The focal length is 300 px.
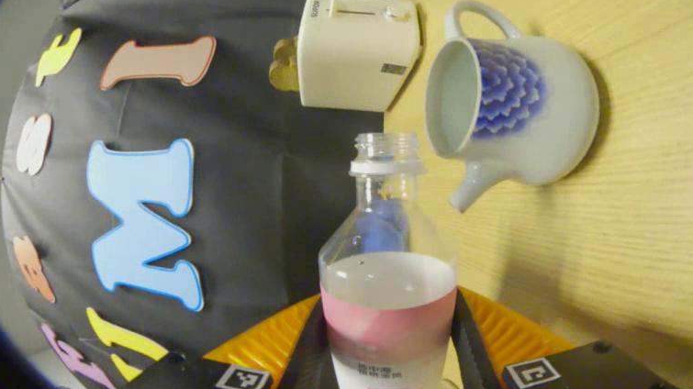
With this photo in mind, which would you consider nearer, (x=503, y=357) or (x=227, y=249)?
(x=503, y=357)

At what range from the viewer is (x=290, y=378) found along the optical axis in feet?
0.257

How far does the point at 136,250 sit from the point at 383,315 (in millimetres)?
613

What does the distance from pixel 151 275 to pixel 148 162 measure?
0.263m

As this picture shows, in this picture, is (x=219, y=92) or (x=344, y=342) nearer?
(x=344, y=342)

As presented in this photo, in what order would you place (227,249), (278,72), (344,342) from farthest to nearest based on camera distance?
1. (227,249)
2. (278,72)
3. (344,342)

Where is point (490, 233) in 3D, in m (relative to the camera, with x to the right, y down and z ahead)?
(0.107, 0.035, 0.199)

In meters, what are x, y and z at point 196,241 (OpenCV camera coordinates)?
(-0.293, 0.109, 0.515)

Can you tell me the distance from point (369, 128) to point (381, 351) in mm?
514

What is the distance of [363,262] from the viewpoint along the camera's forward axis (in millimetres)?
108

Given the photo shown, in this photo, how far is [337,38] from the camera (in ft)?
0.995

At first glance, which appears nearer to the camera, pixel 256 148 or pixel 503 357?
pixel 503 357

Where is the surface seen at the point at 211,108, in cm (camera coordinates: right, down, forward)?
(-27.5, -18.6, 52.0)

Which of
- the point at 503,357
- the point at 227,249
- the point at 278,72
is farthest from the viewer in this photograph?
the point at 227,249

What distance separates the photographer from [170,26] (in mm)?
511

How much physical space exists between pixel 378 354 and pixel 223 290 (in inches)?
20.10

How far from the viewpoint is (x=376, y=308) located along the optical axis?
0.102 meters

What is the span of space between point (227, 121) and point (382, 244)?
0.513 metres

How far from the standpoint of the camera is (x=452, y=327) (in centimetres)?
11.9

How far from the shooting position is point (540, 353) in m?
0.071

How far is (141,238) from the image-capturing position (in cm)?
49.8

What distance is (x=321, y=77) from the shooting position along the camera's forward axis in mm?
368

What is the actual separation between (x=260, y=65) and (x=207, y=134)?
0.634 feet
